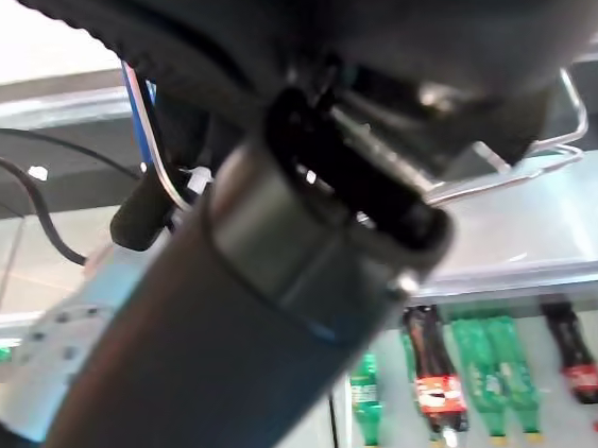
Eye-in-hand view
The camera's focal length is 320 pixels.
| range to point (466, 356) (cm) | 59 |
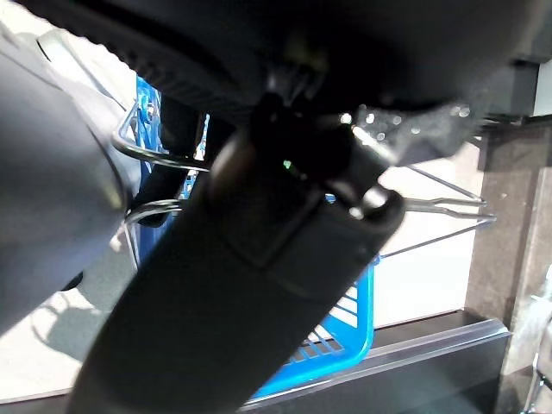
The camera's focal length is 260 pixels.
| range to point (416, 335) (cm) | 71 |
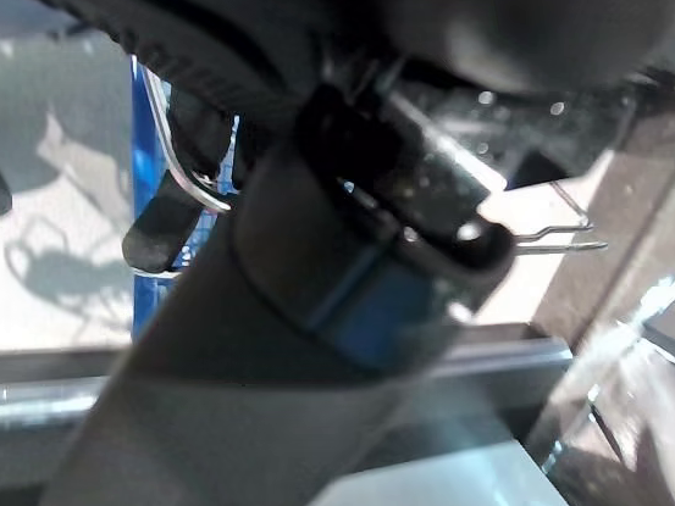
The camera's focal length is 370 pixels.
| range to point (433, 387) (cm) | 70 |
